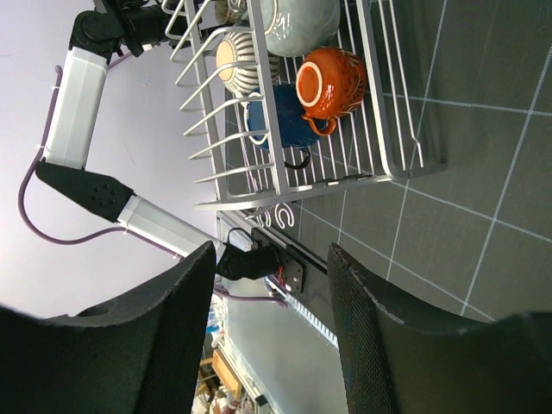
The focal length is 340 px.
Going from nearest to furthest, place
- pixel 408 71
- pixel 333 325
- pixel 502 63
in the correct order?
pixel 502 63 → pixel 408 71 → pixel 333 325

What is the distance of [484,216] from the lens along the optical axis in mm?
357

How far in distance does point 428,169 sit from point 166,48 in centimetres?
65.1

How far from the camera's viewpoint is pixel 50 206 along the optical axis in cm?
73.9

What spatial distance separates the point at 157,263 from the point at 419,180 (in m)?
0.753

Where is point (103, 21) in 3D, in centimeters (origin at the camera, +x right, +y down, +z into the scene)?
(-26.2, -27.9, 50.5)

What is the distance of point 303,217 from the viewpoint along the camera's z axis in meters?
0.634

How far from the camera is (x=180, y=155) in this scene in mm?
864

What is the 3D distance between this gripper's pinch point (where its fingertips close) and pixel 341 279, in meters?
0.045

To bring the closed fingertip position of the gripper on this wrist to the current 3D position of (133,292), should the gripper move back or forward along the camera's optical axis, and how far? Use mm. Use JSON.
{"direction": "back", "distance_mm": 61}

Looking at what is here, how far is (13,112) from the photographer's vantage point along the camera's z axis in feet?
2.125

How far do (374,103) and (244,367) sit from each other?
93.6 cm

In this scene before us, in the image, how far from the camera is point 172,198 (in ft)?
2.940

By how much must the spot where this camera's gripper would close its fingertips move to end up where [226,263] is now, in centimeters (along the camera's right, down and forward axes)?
(-9.3, 8.9, 48.8)

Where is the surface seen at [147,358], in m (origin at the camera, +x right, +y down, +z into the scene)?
(-0.026, 0.030, 0.067)

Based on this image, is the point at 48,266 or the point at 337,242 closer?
the point at 337,242

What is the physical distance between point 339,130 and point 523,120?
0.238m

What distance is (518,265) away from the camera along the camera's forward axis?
33.6 cm

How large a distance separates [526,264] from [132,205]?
0.529 metres

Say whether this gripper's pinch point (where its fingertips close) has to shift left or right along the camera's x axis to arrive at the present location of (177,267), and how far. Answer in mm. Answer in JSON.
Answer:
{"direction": "left", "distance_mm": 29}

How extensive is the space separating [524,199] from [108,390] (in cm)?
37.8

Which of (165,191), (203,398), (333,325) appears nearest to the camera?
(333,325)

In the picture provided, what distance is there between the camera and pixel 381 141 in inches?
13.12

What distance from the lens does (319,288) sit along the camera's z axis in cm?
62.3

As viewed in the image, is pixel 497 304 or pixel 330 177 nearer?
pixel 497 304

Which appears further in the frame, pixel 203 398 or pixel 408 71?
pixel 203 398

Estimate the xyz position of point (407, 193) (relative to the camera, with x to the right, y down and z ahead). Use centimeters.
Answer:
(16.7, -1.7, 43.2)
